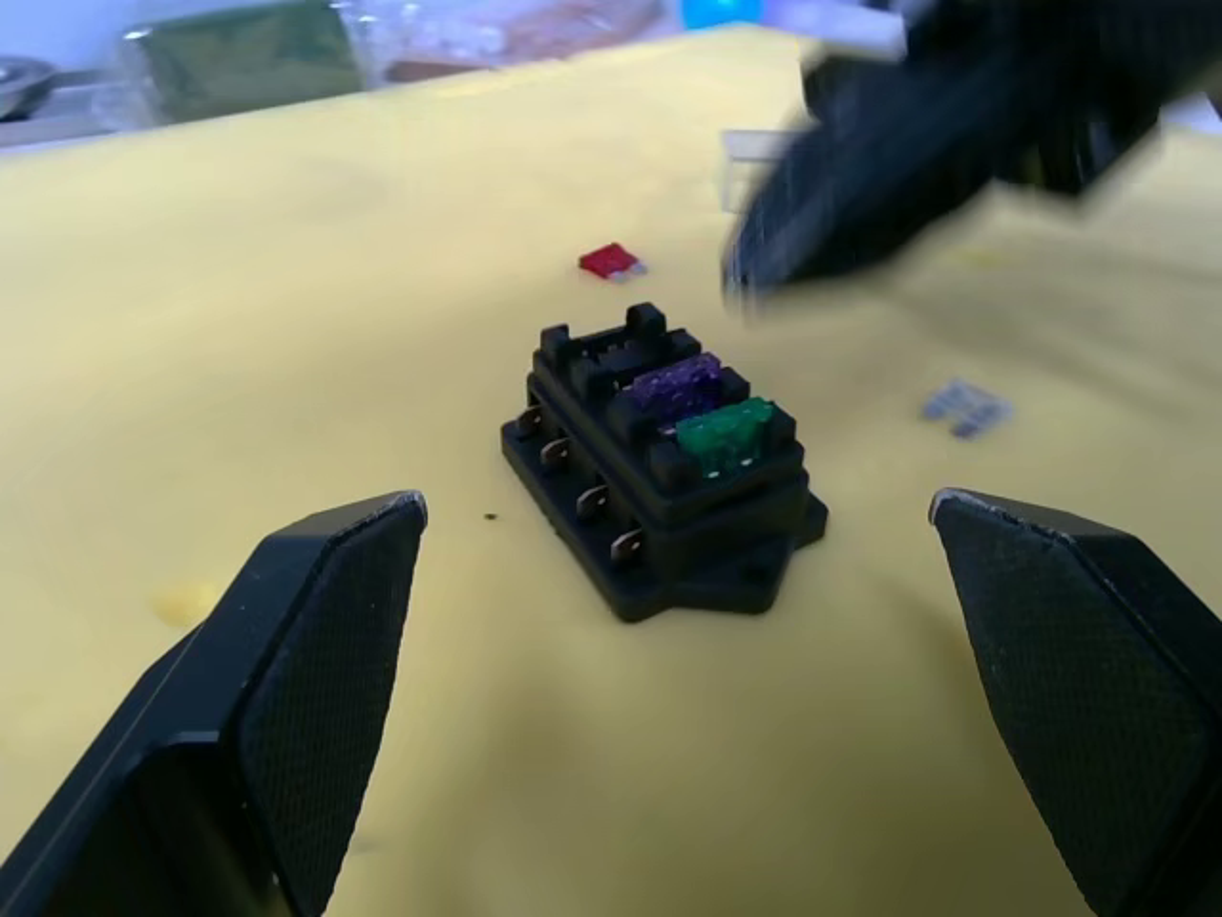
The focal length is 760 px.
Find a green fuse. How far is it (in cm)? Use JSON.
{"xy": [726, 432], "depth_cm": 14.8}
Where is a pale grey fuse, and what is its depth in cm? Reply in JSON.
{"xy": [965, 402], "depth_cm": 21.1}
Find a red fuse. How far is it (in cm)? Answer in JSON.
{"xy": [611, 260], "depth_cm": 27.3}
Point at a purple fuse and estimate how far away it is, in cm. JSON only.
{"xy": [673, 386], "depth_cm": 15.7}
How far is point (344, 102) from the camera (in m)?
0.452
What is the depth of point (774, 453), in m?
0.152
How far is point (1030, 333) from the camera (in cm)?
24.0
